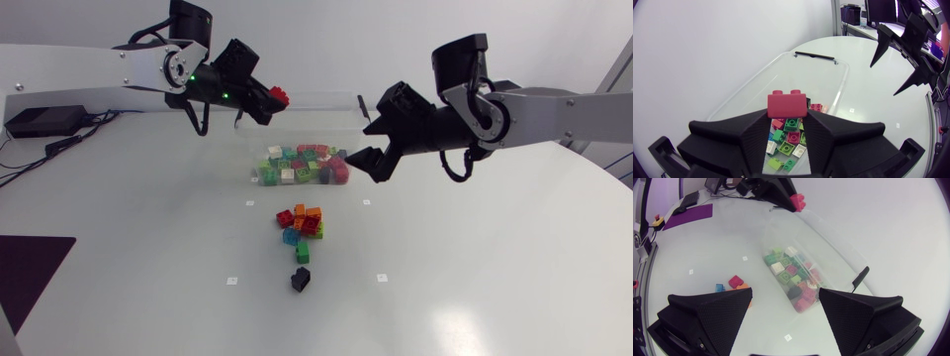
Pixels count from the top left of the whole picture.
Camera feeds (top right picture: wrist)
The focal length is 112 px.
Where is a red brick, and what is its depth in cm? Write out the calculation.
Location: (787, 103)
Opposite edges: (767, 104), (807, 103)
Apparent span = √((807 - 767)² + (104 - 103)²) = 40 px
Real span ≈ 3.1 cm
Distance from the camera = focal length · real span / apparent span = 112 · 3.1 / 40 = 8.7 cm
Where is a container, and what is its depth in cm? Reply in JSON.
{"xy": [781, 74], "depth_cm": 30.8}
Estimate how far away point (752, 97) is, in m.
0.249
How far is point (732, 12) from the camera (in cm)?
37.8
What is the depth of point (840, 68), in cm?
23.4
